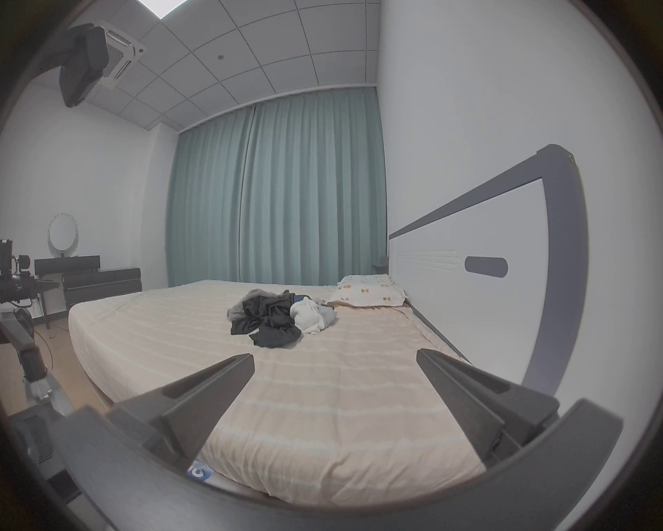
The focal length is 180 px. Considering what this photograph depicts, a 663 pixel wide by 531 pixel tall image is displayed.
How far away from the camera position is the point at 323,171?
1861mm

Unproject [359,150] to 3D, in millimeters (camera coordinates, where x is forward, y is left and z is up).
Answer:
(1798, -323, 1301)

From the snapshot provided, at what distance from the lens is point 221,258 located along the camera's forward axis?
2075mm

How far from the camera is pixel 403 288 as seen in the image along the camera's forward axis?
101.9 centimetres

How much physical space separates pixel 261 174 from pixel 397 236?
1751 mm

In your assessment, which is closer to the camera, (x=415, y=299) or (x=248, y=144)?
(x=415, y=299)

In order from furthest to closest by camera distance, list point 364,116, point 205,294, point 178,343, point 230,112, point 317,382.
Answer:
point 230,112, point 364,116, point 205,294, point 178,343, point 317,382

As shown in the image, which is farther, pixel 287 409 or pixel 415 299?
pixel 415 299

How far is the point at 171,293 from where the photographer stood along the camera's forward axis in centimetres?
109.5

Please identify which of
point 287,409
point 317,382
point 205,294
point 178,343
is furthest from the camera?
point 205,294

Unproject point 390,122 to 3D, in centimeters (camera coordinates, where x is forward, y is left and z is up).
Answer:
(127.3, -52.4, 126.7)

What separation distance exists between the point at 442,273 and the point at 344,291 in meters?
0.563

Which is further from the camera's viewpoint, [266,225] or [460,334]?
[266,225]

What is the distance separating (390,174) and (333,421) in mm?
1760

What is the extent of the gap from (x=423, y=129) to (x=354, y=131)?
5.009 feet

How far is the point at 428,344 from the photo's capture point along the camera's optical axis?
1.662ft

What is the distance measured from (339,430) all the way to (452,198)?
0.643m

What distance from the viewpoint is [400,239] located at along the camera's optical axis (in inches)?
44.18

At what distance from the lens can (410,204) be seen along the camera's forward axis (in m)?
0.936

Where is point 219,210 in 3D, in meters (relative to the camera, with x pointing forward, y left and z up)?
(2.045, 1.451, 0.726)

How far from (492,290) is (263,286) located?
1615 millimetres

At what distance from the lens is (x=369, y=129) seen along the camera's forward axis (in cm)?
175.8

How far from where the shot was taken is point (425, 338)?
0.558 metres
